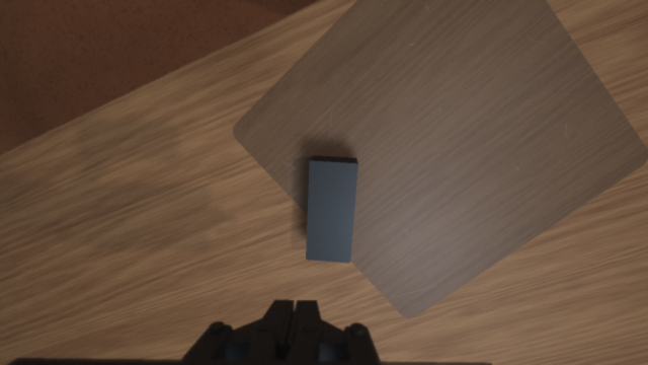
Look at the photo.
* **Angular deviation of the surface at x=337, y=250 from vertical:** 90 degrees
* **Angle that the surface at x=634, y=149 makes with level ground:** 0 degrees
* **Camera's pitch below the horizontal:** 76 degrees
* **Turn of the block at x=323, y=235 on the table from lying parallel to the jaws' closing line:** 87 degrees
